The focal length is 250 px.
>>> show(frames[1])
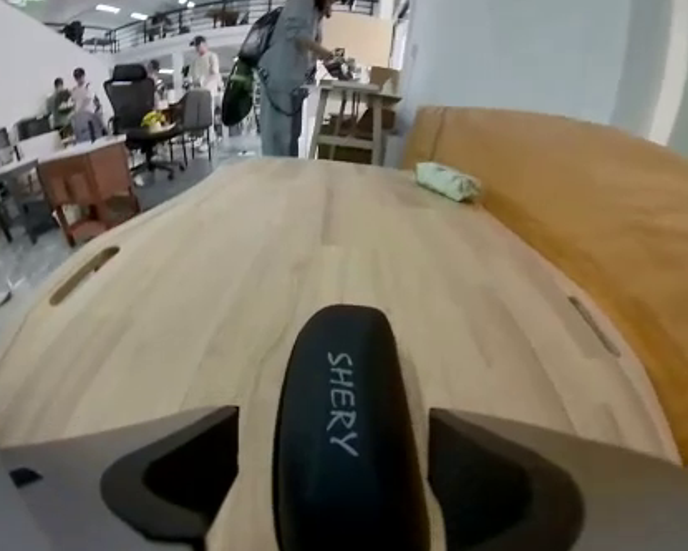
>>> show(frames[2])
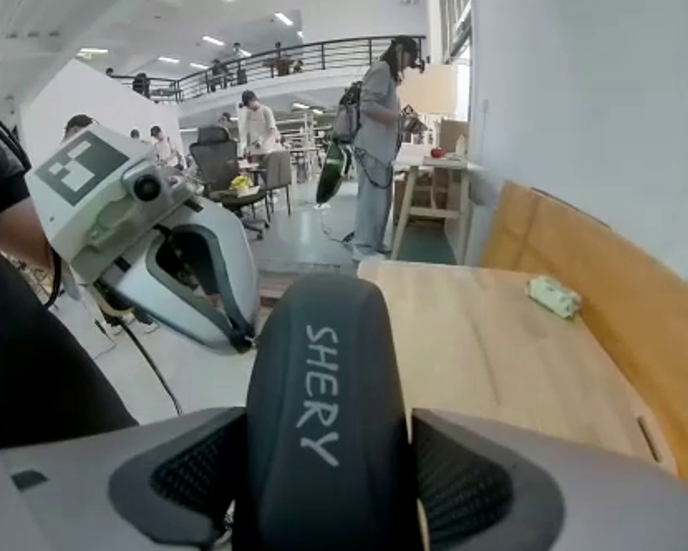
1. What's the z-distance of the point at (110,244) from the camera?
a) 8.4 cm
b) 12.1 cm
b
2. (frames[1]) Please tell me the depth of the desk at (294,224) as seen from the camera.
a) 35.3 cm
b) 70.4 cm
a
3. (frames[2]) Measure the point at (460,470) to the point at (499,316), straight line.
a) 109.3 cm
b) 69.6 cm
b
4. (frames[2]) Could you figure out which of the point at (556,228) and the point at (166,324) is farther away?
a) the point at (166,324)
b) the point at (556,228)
b
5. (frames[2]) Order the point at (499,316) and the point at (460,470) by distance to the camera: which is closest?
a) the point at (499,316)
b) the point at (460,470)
b
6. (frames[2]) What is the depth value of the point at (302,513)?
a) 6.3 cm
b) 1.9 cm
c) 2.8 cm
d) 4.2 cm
a
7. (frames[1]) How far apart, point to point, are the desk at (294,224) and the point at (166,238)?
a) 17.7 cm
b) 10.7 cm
a
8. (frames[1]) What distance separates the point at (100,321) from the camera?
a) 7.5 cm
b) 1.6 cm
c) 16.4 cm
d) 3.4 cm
c
